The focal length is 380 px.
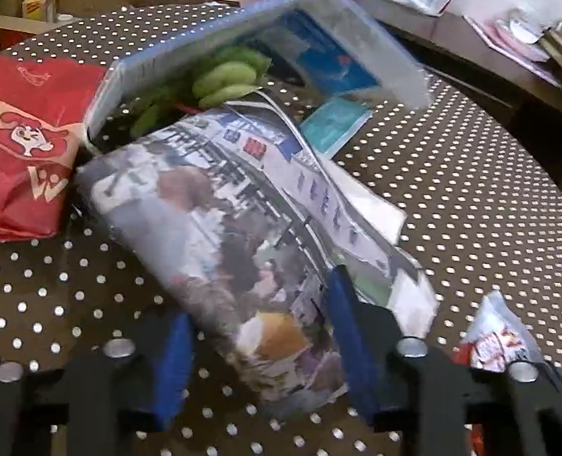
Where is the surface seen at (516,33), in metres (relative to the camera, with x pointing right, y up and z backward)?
(0.735, 0.569, -0.895)

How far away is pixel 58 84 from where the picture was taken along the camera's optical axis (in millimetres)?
154

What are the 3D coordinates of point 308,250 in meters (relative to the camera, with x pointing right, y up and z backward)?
(0.008, -0.007, -0.118)

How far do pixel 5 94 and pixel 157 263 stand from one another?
119mm

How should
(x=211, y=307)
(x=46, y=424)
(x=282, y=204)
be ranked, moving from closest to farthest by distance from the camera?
(x=46, y=424)
(x=211, y=307)
(x=282, y=204)

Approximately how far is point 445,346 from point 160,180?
0.162 meters

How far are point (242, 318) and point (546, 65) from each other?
1272 mm

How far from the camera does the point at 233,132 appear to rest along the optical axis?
124 mm

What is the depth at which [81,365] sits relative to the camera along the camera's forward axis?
0.069 metres

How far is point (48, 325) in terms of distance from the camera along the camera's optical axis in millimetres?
131

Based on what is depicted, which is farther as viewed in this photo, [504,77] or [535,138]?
[535,138]

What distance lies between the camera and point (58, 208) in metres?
0.131

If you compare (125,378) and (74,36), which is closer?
(125,378)

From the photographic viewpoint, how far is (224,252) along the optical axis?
0.345 feet

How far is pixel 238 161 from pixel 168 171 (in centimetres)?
2.4

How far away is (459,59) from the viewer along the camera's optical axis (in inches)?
27.27

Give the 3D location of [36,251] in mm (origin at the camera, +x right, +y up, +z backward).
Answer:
(-110, -14, -147)

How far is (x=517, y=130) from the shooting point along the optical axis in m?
0.808

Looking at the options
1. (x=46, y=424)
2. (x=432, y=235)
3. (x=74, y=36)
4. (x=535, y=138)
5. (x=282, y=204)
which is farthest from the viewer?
(x=535, y=138)

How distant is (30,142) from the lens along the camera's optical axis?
125 mm

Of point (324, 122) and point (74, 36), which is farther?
point (74, 36)

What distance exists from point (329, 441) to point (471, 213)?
192 millimetres
